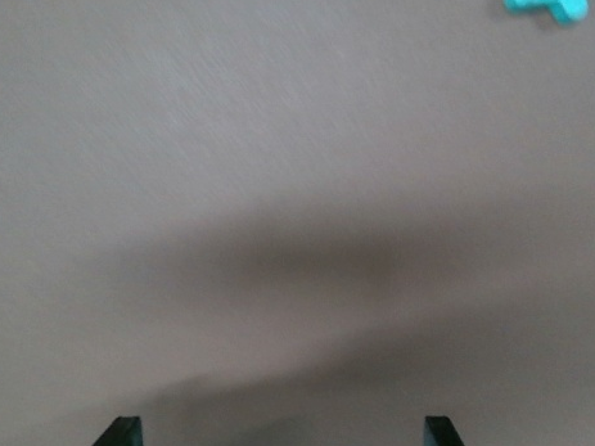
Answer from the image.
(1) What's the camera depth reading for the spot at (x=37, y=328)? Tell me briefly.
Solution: About 186 mm from the camera.
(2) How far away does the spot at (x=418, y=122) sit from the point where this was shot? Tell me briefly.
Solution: The camera is 180 mm from the spot at (x=418, y=122).
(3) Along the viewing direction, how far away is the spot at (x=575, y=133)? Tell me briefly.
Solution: Roughly 181 mm from the viewpoint.
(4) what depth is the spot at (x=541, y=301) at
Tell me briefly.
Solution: 187 mm from the camera.
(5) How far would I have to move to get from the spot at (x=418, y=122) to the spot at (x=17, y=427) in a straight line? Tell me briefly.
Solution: It comes to 189 mm.
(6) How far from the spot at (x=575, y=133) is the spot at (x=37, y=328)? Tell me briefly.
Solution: I get 212 mm.
